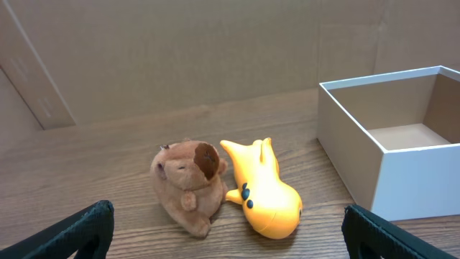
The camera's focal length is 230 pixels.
In a photo editor, should I drag the yellow toy right or left to bring it horizontally closer to the brown plush animal?
Options: right | left
left

If the robot grabbed the yellow toy when it meant to grab the brown plush animal, did it err to the right or left?
Options: left | right
right

